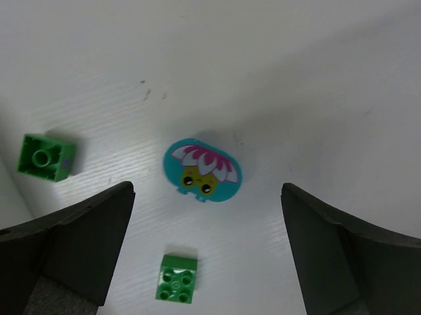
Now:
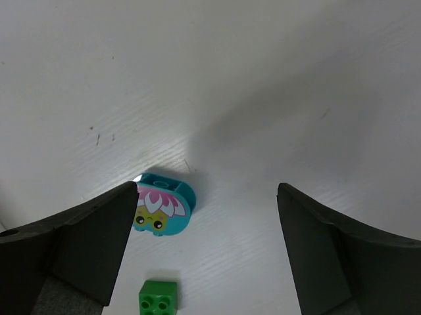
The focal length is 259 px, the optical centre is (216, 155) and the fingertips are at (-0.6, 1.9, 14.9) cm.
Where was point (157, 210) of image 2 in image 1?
[209, 173]
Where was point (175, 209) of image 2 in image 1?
[227, 175]
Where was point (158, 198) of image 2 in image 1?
[213, 160]
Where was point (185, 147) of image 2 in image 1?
[236, 118]
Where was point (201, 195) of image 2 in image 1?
[246, 169]
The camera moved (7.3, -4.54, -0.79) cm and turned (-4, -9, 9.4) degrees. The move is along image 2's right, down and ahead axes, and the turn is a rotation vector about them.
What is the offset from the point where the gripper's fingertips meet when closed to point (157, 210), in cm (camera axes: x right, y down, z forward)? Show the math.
Match in image 1: (209, 173)
Lens distortion: small
Corrected for the turn = (209, 173) rotated by (4, 9, -9.4) degrees = (251, 153)
Disparity in x = 251 - 157 = 94 px
Pixels from centre = 251 - 216 = 35 px
Depth = (focal length * move right - pixels from centre * move ahead) / disparity = (259 * 7.3 - 35 * (-0.79)) / 94 = (1890.7 - (-27.65)) / 94 = 1918.35 / 94 = 20.4 cm
Right of the camera = (x - centre x) * depth / focal length = (157 - 216) * 20.4 / 259 = -4.6 cm
Down from the camera = (y - centre y) * depth / focal length = (210 - 155) * 20.4 / 259 = 4.3 cm
Offset = (right, down, depth) - fingertips = (-4.6, 4.3, 20.4) - (-0.6, 1.9, 14.9) = (-4.0, 2.4, 5.5) cm
Would the fingertips close on that exact spot? no
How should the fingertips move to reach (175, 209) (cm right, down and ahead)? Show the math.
Match in image 1: (227, 175)
Lens distortion: small
Corrected for the turn = (227, 175) rotated by (4, 9, -9.4) degrees = (270, 152)
Disparity in x = 270 - 175 = 95 px
Pixels from centre = 270 - 216 = 54 px
Depth = (focal length * move right - pixels from centre * move ahead) / disparity = (259 * 7.3 - 54 * (-0.79)) / 95 = (1890.7 - (-42.66)) / 95 = 1933.36 / 95 = 20.4 cm
Right of the camera = (x - centre x) * depth / focal length = (175 - 216) * 20.4 / 259 = -3.2 cm
Down from the camera = (y - centre y) * depth / focal length = (209 - 155) * 20.4 / 259 = 4.3 cm
Offset = (right, down, depth) - fingertips = (-3.2, 4.3, 20.4) - (-0.6, 1.9, 14.9) = (-2.6, 2.4, 5.5) cm
Would the fingertips close on that exact spot? no
